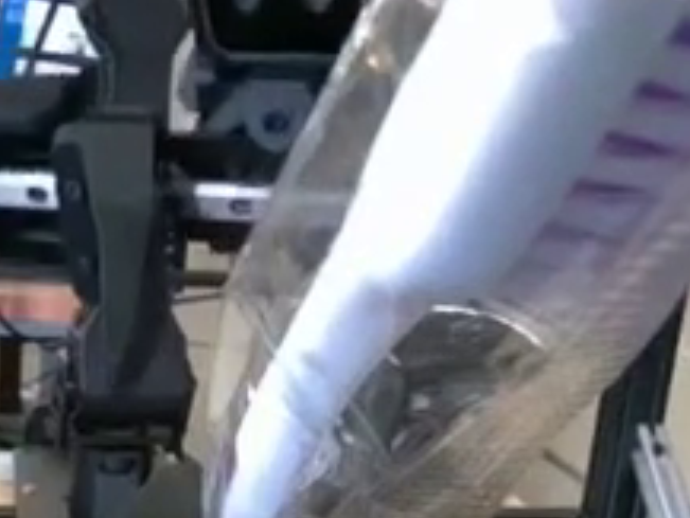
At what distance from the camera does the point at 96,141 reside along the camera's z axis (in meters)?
0.27

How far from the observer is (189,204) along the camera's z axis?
11.43 inches

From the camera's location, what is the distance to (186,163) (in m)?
0.29

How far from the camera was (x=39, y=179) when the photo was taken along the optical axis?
0.952 feet

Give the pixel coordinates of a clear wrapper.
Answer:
[615, 128]
